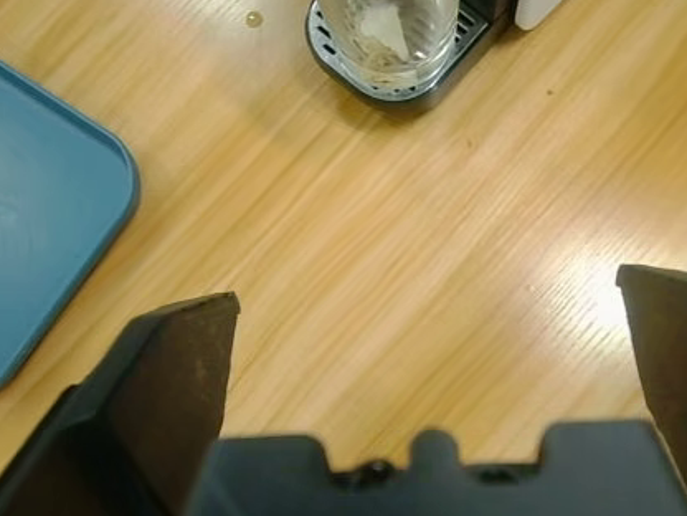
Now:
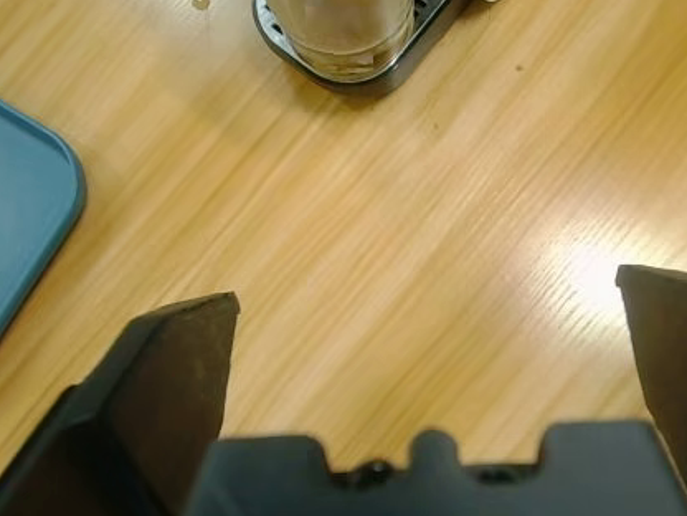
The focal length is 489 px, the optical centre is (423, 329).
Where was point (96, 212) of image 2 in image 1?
[149, 210]
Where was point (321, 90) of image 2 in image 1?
[363, 106]
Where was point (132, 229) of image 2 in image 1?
[181, 227]
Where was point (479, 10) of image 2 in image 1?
[514, 37]
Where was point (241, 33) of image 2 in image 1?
[291, 51]
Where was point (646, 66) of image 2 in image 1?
[669, 95]
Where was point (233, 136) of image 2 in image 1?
[279, 145]
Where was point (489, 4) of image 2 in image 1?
[524, 32]
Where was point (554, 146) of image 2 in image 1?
[579, 166]
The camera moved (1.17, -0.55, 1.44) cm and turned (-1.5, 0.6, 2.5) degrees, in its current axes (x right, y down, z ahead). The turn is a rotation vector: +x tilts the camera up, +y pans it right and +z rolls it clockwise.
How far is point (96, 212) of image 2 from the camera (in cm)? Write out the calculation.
Same point in image 1: (149, 210)
Lens distortion: small
Corrected for the turn = (149, 210) rotated by (1.5, -0.6, -2.5) degrees = (135, 208)
Parallax in x = 135 - 96 = 39 px
Pixels from centre = 135 - 423 = -288 px
Depth = (focal length · move right - pixels from centre · move ahead) / parallax = (489 · 1.17 - (-288) · 1.44) / 39 = (572.13 - (-414.72)) / 39 = 986.85 / 39 = 25.3 cm
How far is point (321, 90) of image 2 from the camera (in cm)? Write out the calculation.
Same point in image 1: (363, 106)
Lens distortion: small
Corrected for the turn = (363, 106) rotated by (1.5, -0.6, -2.5) degrees = (347, 93)
Parallax in x = 347 - 321 = 26 px
Pixels from centre = 347 - 423 = -76 px
Depth = (focal length · move right - pixels from centre · move ahead) / parallax = (489 · 1.17 - (-76) · 1.44) / 26 = (572.13 - (-109.44)) / 26 = 681.57 / 26 = 26.2 cm
